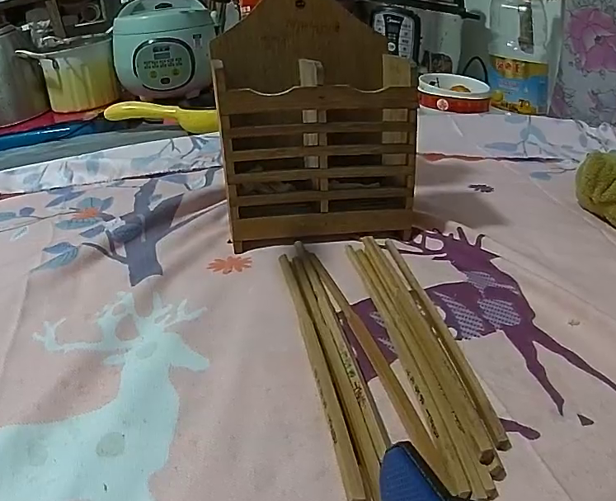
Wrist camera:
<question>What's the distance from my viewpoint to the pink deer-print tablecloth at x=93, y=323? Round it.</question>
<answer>28 cm.</answer>
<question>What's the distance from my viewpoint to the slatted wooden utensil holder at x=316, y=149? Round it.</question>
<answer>35 cm.</answer>
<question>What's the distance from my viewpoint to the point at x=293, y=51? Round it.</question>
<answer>38 cm.</answer>
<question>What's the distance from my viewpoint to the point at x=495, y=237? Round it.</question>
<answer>39 cm.</answer>
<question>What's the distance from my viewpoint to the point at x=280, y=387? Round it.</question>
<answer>24 cm.</answer>
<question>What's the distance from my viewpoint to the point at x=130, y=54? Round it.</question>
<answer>88 cm.</answer>
